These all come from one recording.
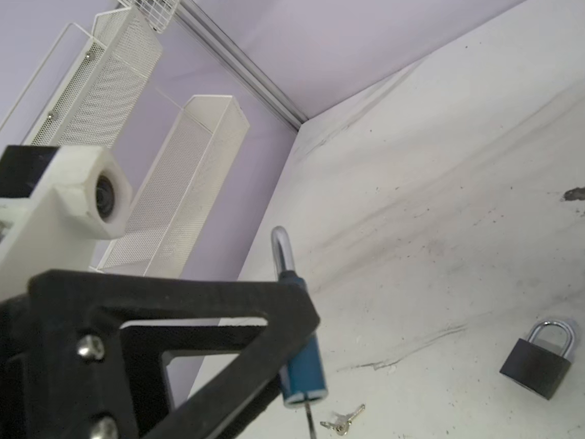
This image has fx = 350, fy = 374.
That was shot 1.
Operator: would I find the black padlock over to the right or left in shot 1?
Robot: Right
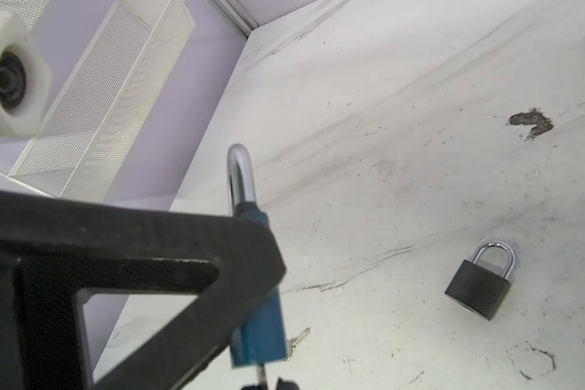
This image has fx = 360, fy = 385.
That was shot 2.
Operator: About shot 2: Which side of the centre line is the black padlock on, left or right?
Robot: Right
